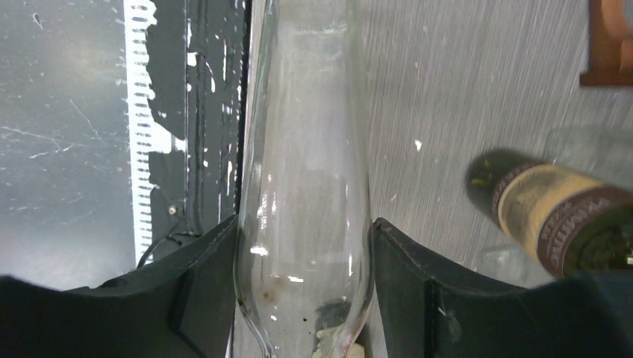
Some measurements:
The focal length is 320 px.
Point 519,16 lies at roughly 309 millimetres from the camera.
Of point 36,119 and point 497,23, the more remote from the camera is point 36,119.
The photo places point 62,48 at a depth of 345 millimetres.
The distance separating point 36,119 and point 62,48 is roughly 91 millimetres.
